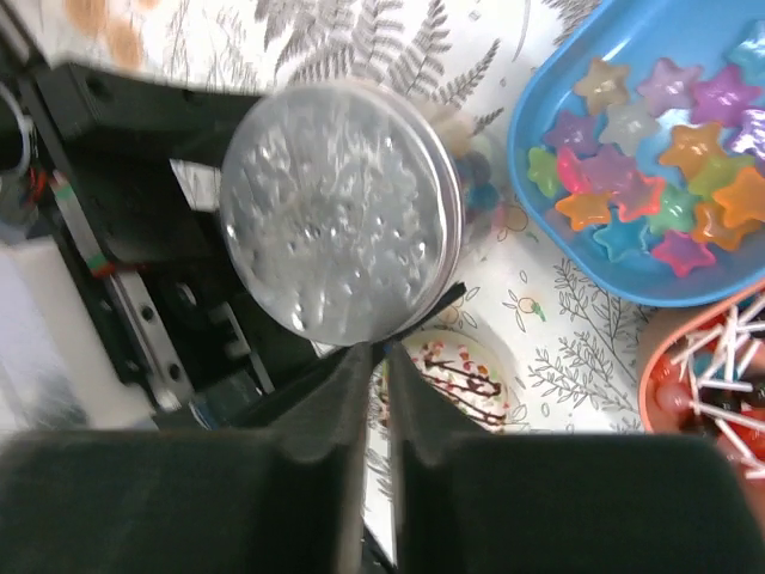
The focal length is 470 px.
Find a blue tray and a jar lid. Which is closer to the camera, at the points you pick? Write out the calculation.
Blue tray: at (634, 32), depth ≈ 17.8 cm
Jar lid: at (341, 203), depth ≈ 14.4 cm
Compare the depths: 14.4 < 17.8
Closer to the camera: jar lid
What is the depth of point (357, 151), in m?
0.137
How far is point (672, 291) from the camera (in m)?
0.171
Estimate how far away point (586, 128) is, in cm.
19.2
